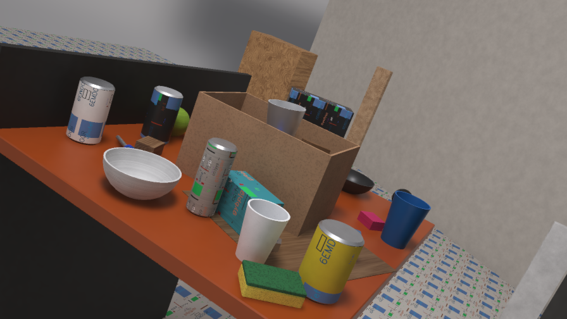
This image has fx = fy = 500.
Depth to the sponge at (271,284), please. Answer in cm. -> 70.4 cm
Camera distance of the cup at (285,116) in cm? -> 103.0 cm
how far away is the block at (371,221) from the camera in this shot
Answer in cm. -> 113.4 cm
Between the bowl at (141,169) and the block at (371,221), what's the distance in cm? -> 51.8 cm
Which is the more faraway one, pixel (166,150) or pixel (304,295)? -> Pixel (166,150)
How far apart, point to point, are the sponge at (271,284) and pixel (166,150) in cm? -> 52.6 cm
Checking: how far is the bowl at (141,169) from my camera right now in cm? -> 92.1 cm
